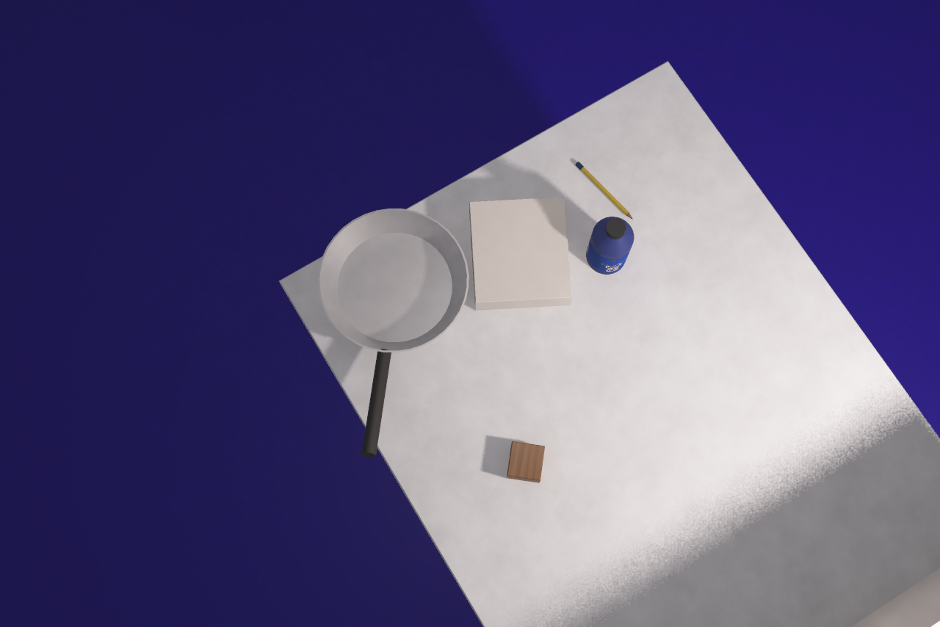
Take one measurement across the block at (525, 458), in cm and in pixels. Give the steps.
Actual size ≈ 5.7 cm
Opposite edges: (523, 480), (528, 443)
Size in the image = √((528 − 523)² + (480 − 443)²) = 37 px
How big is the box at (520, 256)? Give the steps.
Actual size ≈ 17.8 cm
Opposite edges: (517, 199), (524, 307)
Size in the image = √((524 − 517)² + (307 − 199)²) = 108 px
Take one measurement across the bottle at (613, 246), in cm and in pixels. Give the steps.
Actual size ≈ 6.4 cm
Opposite edges: (590, 237), (628, 253)
Size in the image = √((628 − 590)² + (253 − 237)²) = 41 px
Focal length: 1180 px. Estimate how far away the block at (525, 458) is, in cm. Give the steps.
Depth = focal length × actual size ÷ size in the image = 1180 × 5.7 ÷ 37 = 181.8 cm
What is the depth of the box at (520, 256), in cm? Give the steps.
Depth = focal length × actual size ÷ size in the image = 1180 × 17.8 ÷ 108 = 194.5 cm
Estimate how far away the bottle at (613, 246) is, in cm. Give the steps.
Depth = focal length × actual size ÷ size in the image = 1180 × 6.4 ÷ 41 = 184.2 cm
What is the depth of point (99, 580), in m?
2.501
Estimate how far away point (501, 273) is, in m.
1.872
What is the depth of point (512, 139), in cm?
277.6
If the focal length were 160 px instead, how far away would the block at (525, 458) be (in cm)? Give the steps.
Depth = focal length × actual size ÷ size in the image = 160 × 5.7 ÷ 37 = 24.6 cm
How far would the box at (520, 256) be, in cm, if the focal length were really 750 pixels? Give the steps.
Depth = focal length × actual size ÷ size in the image = 750 × 17.8 ÷ 108 = 123.6 cm
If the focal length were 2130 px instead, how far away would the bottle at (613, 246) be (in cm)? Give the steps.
Depth = focal length × actual size ÷ size in the image = 2130 × 6.4 ÷ 41 = 332.5 cm
